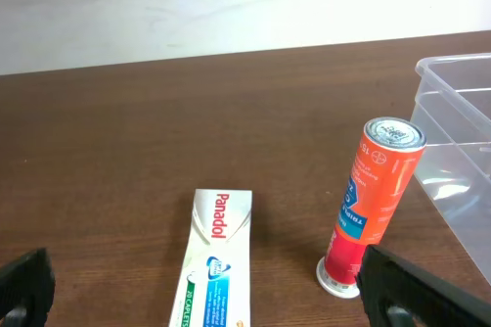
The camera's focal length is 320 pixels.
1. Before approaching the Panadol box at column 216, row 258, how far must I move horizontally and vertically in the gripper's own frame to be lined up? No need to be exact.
1 cm right, 10 cm down
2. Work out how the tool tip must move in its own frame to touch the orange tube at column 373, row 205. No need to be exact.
9 cm right, 3 cm down, 7 cm forward
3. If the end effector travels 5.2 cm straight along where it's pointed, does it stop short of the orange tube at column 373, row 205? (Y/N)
Y
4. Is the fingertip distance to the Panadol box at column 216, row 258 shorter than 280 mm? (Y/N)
Y
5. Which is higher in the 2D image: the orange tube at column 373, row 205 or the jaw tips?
the orange tube at column 373, row 205
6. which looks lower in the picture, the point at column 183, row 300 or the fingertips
the point at column 183, row 300
